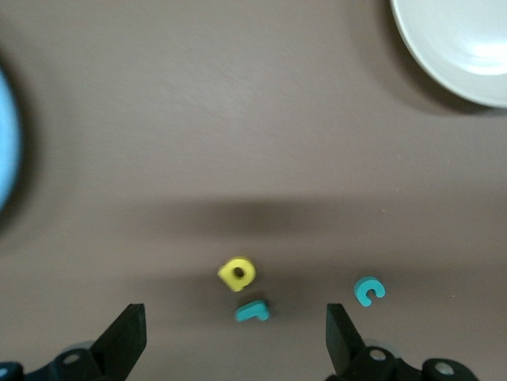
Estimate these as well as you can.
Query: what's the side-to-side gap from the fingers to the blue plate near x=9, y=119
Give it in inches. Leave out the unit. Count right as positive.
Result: -6.2
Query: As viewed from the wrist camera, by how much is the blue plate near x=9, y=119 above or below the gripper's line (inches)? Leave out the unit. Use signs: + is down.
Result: -4.3
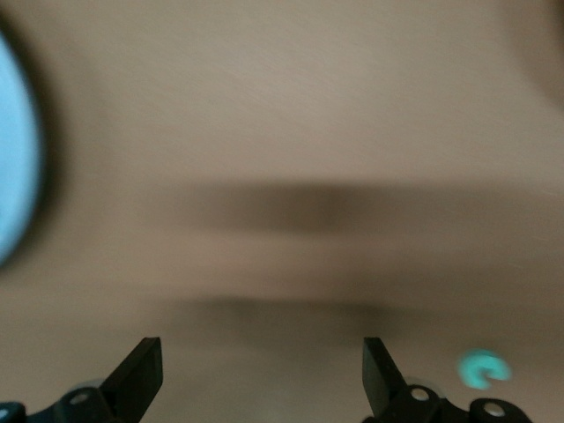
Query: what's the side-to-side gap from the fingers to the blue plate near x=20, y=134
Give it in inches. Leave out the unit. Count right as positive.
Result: -5.1
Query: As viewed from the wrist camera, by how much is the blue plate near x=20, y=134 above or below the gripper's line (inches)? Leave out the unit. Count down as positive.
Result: -4.1
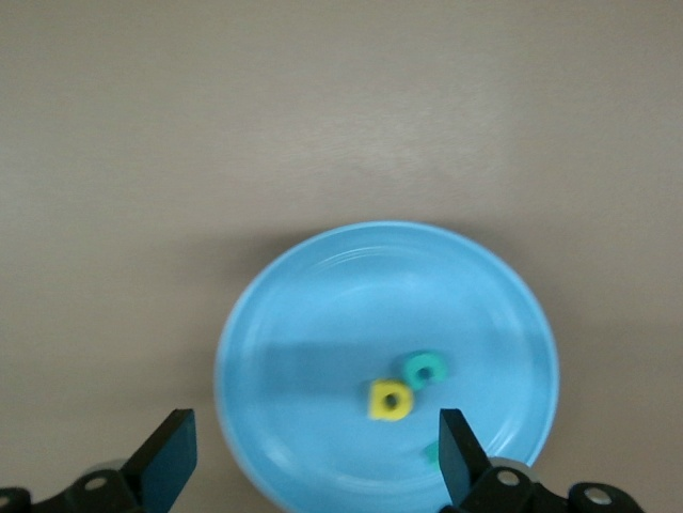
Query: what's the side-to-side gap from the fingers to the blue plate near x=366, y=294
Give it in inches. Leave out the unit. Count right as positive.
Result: 0.9
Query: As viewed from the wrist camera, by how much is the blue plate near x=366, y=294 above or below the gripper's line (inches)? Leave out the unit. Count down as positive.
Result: -1.3
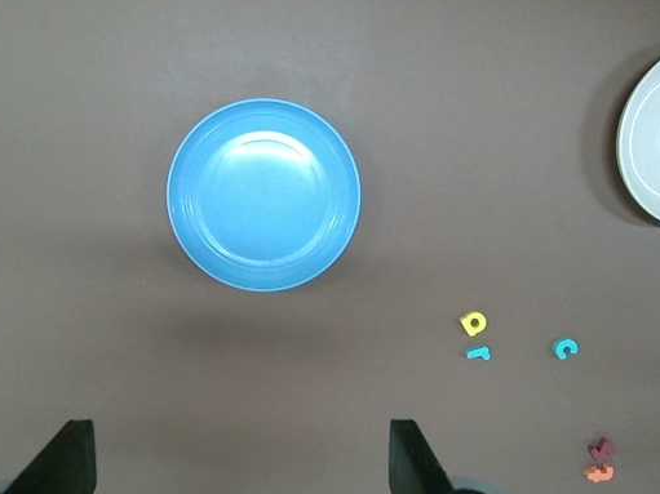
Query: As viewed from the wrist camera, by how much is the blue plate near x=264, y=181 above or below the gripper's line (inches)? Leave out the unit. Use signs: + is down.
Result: -3.7
